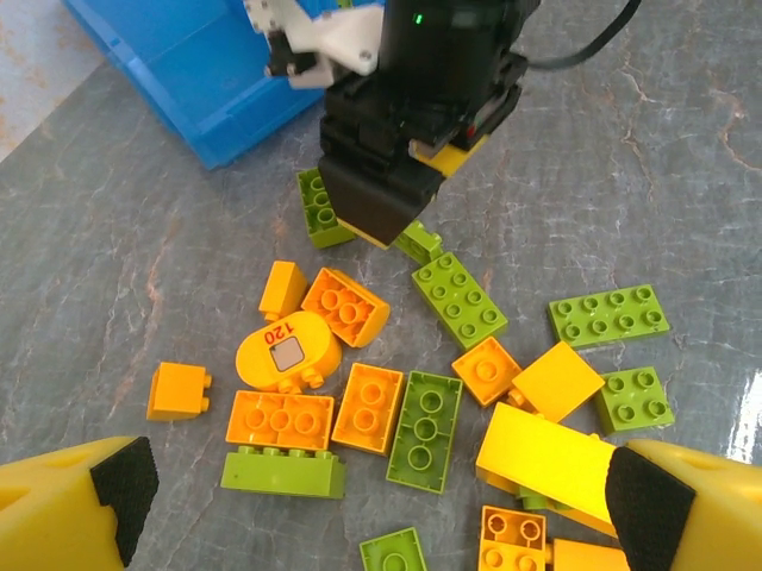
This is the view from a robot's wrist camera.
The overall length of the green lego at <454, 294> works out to 62 millimeters.
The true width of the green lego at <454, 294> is 33 millimeters.
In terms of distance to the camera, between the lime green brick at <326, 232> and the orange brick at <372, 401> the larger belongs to the lime green brick.
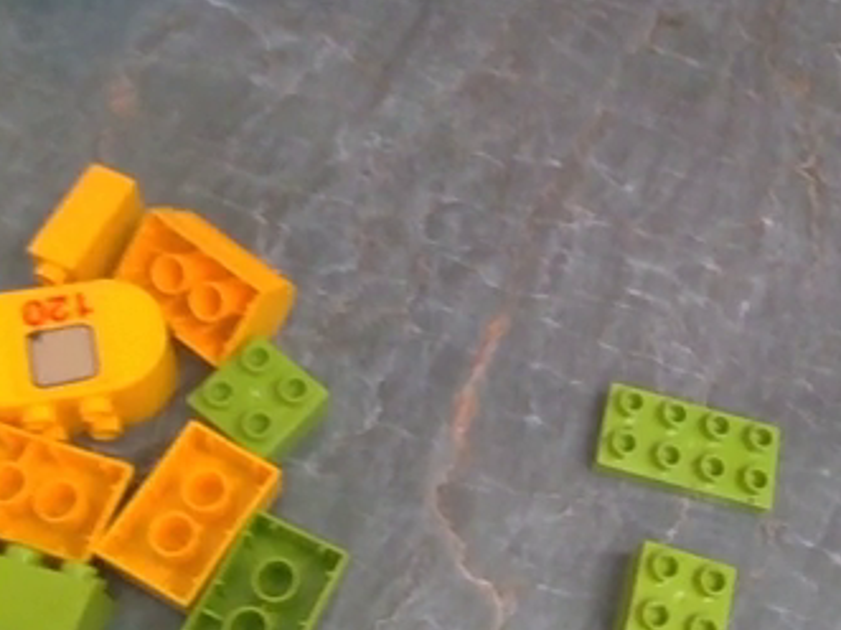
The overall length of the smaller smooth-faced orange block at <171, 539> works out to 47 millimeters.
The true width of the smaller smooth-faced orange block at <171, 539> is 32 millimeters.
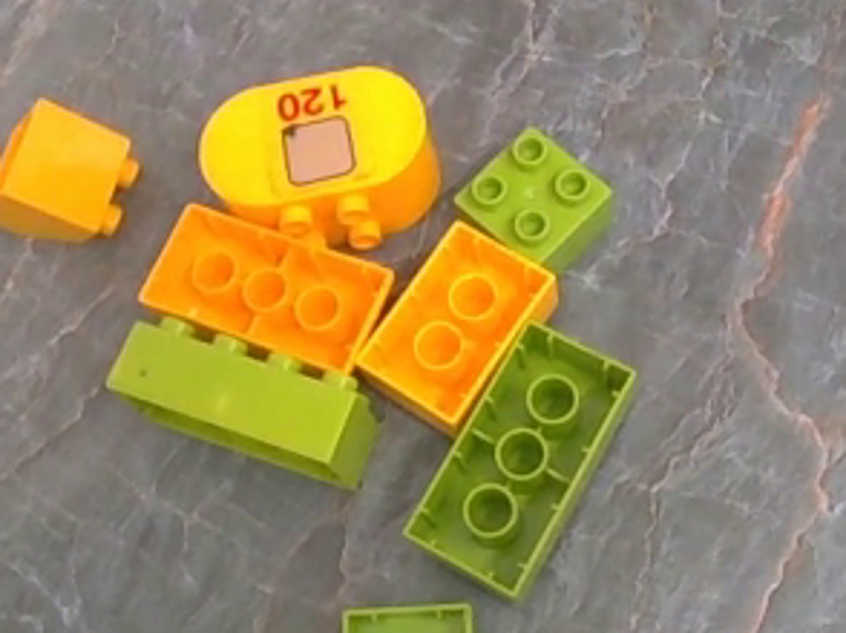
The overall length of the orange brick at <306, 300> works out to 62 millimeters.
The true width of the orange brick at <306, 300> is 30 millimeters.
